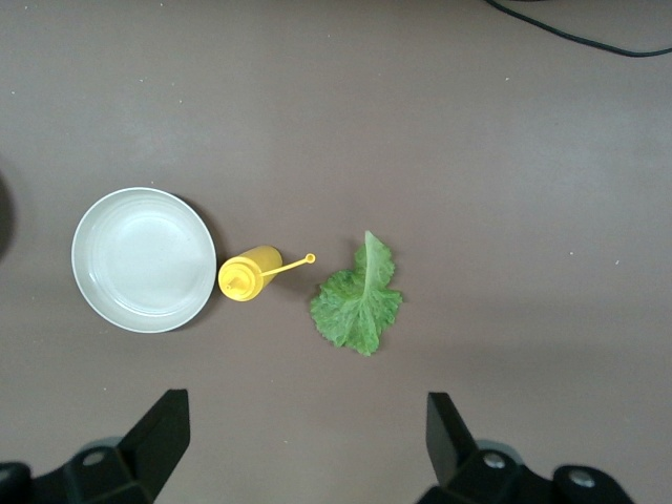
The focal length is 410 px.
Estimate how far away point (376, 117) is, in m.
0.54
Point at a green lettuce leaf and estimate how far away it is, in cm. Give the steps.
Pixel: (355, 307)
Opposite edges: (328, 341), (393, 264)
Span in pixels = sqrt((393 - 328)**2 + (341 - 264)**2) = 101 px
Actual span ~ 13.8 cm
Distance = focal length * actual span / span in pixels = 410 * 13.8 / 101 = 56.0 cm
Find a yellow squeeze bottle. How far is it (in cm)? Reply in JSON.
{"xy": [248, 272], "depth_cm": 41.3}
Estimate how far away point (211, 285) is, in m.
0.55
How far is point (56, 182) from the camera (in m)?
0.56
